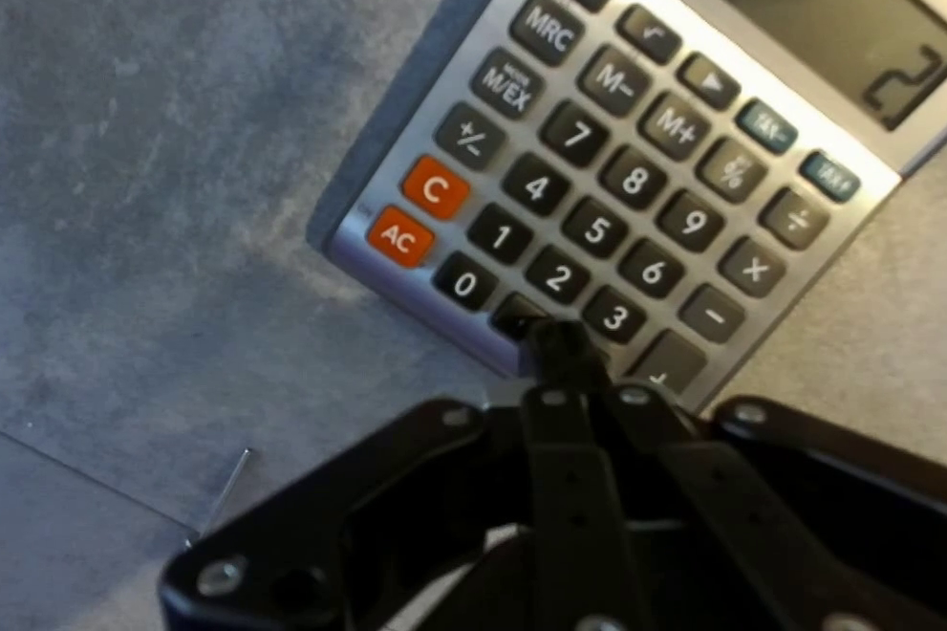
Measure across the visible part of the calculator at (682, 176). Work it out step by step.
Actual size ≈ 13.5 cm
Opposite edges: (339, 176), (909, 176)
Size in pixels = 909 - 339 = 570 px
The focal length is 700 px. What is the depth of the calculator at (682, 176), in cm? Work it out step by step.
Depth = focal length * actual size / size in pixels = 700 * 13.5 / 570 = 16.6 cm
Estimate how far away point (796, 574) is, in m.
0.08
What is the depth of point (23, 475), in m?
0.19
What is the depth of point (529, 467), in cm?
10.0
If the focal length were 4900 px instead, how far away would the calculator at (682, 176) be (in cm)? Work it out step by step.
Depth = focal length * actual size / size in pixels = 4900 * 13.5 / 570 = 116.1 cm
